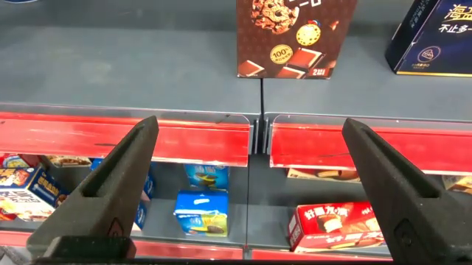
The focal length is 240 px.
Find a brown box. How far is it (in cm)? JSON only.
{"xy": [292, 30], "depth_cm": 20.5}
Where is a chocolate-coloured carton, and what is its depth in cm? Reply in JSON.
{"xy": [428, 51], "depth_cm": 22.2}
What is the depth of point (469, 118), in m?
0.205
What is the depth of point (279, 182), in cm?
63.8
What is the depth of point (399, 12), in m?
0.316
